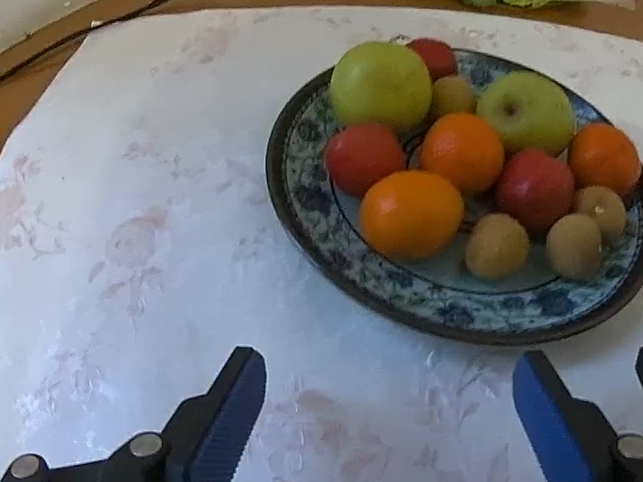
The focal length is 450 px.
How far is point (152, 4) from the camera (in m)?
0.305
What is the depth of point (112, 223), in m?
0.169
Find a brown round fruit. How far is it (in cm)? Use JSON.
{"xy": [499, 243], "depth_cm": 15.2}
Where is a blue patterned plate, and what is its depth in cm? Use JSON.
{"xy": [431, 295], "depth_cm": 15.6}
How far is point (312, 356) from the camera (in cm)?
14.5
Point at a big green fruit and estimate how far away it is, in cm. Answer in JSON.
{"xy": [382, 82], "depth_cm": 17.2}
